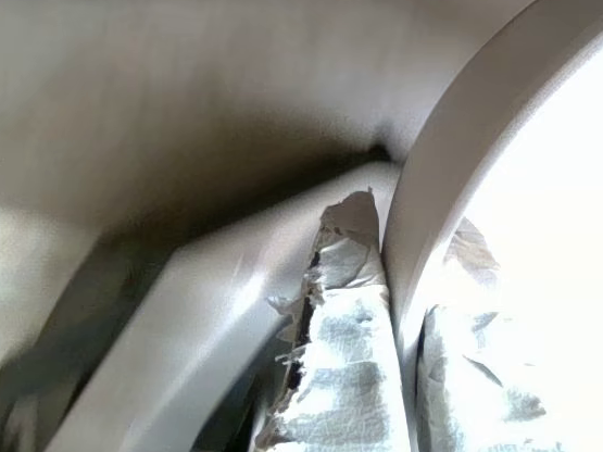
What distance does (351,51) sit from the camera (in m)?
0.706

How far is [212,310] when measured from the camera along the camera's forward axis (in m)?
0.472

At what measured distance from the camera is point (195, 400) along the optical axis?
48.0 centimetres

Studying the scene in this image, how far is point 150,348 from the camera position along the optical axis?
0.472 meters

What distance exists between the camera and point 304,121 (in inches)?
28.10

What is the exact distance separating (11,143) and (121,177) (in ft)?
0.322

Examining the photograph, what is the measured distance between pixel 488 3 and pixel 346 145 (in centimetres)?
22.2

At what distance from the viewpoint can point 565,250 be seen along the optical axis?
12.7 cm

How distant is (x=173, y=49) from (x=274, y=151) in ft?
0.453

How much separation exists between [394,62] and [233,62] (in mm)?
169

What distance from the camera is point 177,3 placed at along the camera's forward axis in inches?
25.24

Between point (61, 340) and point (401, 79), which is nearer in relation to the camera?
point (61, 340)

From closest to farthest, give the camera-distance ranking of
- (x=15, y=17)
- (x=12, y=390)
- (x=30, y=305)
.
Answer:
(x=12, y=390)
(x=15, y=17)
(x=30, y=305)

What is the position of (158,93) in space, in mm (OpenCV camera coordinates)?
(-132, -121, 660)

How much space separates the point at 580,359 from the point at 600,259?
2.0 cm

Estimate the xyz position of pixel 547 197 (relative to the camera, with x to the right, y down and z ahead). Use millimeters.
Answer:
(43, -5, 120)

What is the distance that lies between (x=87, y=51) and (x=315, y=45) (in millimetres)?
212

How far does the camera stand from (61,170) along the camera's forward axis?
0.654 m

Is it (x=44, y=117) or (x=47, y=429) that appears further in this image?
(x=44, y=117)

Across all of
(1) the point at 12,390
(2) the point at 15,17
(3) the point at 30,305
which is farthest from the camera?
(3) the point at 30,305

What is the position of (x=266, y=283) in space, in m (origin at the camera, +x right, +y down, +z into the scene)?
(-0.024, 0.039, 0.475)

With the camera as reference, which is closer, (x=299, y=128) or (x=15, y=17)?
(x=15, y=17)

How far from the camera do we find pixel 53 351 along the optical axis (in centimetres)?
47.2
